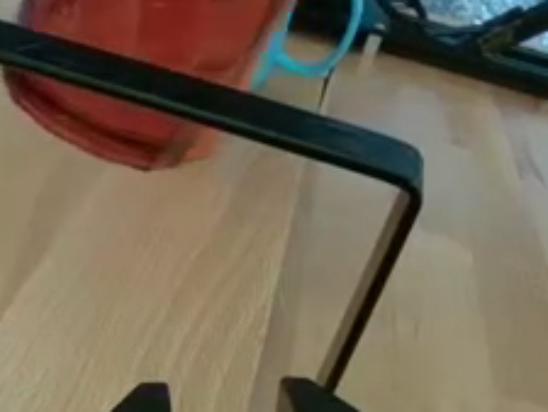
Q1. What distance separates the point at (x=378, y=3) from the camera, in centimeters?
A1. Approximately 75.4 cm

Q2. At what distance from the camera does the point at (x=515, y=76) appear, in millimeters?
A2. Approximately 751 mm

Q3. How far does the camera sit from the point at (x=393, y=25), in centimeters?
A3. Approximately 75.2 cm

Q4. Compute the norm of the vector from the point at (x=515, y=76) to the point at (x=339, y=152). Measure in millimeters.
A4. Approximately 686 mm

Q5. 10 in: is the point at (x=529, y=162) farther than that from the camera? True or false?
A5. True

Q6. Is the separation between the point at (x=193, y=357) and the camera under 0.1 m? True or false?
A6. False

